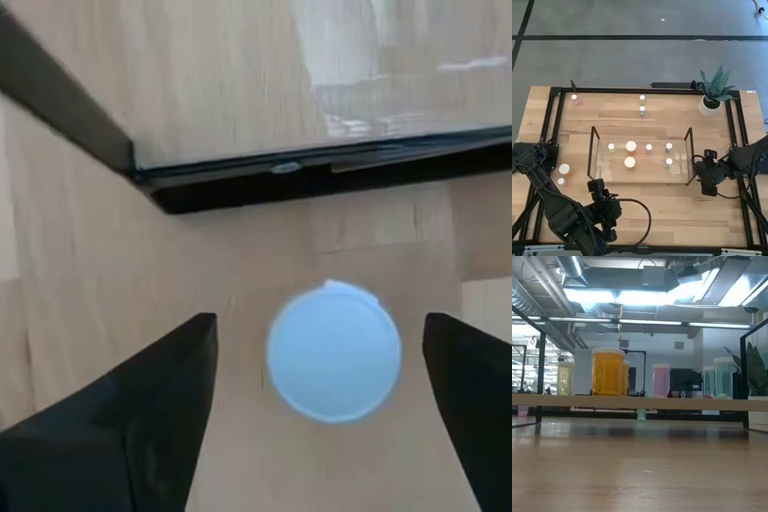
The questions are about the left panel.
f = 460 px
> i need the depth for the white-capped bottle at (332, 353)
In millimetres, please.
The camera is 88 mm from the white-capped bottle at (332, 353).
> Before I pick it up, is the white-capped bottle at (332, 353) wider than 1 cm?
Yes
